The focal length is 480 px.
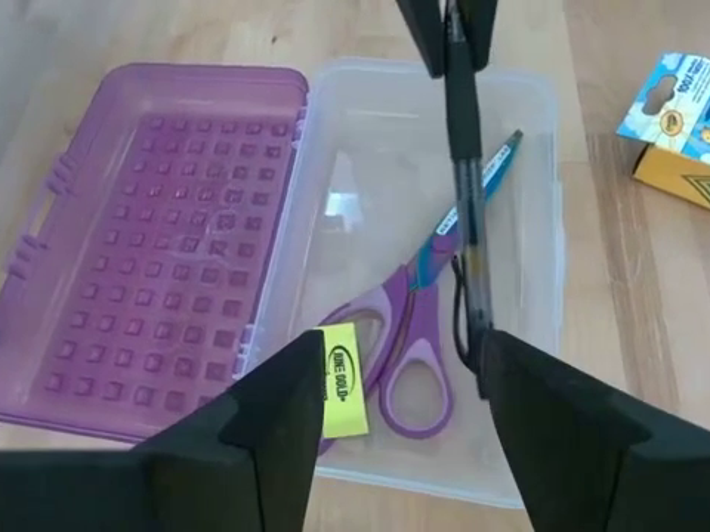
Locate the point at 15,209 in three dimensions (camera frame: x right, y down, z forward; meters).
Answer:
(-0.216, -0.036, 0.305)

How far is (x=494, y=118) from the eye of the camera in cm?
28.6

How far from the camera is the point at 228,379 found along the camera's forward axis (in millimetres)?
238

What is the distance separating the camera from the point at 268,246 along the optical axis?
10.47 inches

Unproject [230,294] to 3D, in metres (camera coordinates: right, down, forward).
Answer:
(-0.067, 0.015, 0.257)

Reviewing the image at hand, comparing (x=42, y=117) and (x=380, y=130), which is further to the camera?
(x=42, y=117)

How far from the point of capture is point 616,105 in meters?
0.283

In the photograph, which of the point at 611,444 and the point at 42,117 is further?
the point at 42,117

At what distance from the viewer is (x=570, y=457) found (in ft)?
0.227

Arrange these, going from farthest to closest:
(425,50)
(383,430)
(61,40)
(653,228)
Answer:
(61,40), (653,228), (383,430), (425,50)

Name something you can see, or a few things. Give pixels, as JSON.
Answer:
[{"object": "clear case", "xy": [536, 222]}]

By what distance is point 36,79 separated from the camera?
1.158 ft

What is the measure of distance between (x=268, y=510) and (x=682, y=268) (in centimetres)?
24.9

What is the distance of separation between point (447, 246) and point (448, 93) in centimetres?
9.9

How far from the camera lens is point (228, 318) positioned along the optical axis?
0.826ft

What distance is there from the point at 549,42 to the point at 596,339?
199 mm

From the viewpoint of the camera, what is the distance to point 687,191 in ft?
0.804

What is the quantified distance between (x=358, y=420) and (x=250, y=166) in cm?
16.5
